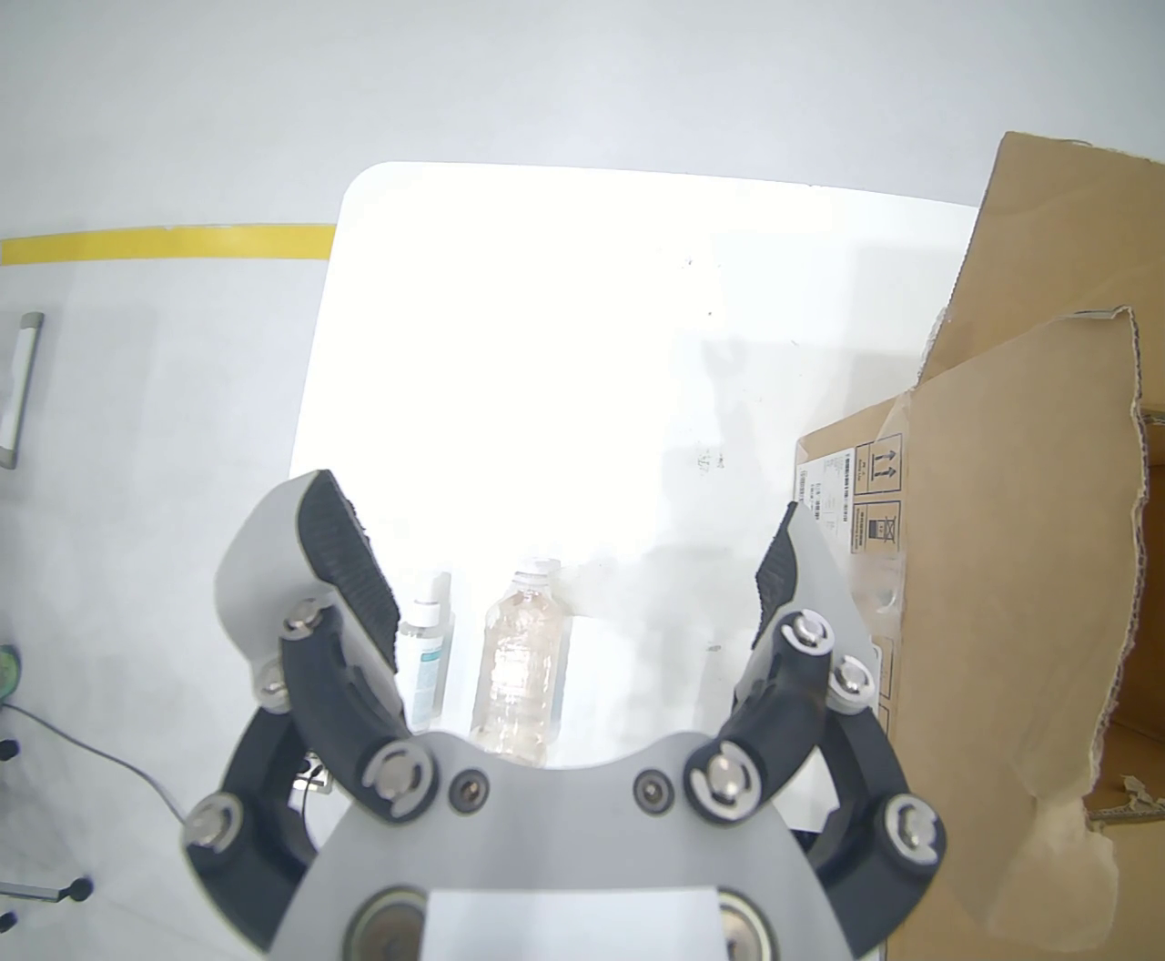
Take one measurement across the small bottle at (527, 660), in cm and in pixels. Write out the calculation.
True size ~ 6.4 cm
Opposite edges: (483, 655), (557, 664)
Apparent size = sqrt((557 - 483)**2 + (664 - 655)**2) = 75 px
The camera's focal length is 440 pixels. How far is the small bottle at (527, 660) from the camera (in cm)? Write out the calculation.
Depth = focal length * true size / apparent size = 440 * 6.4 / 75 = 37.5 cm
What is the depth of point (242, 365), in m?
1.126
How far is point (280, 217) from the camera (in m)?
1.146
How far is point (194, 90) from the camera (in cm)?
119.9
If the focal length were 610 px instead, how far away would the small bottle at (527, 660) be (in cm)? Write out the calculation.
Depth = focal length * true size / apparent size = 610 * 6.4 / 75 = 52.1 cm
